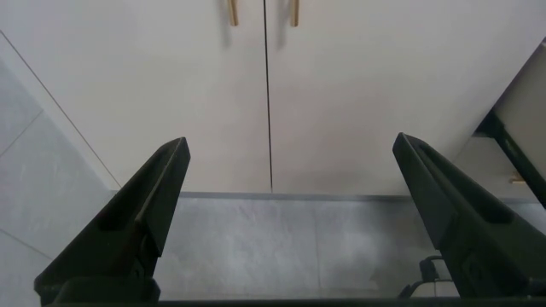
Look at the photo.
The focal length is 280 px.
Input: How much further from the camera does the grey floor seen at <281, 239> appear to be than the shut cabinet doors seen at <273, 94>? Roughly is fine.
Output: 26 centimetres
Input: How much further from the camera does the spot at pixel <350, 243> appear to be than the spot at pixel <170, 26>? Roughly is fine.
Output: 34 centimetres
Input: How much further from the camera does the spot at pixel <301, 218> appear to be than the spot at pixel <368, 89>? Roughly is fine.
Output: 30 centimetres
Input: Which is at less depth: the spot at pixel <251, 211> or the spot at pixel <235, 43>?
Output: The spot at pixel <235, 43>
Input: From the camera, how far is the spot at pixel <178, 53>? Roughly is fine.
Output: 41 centimetres
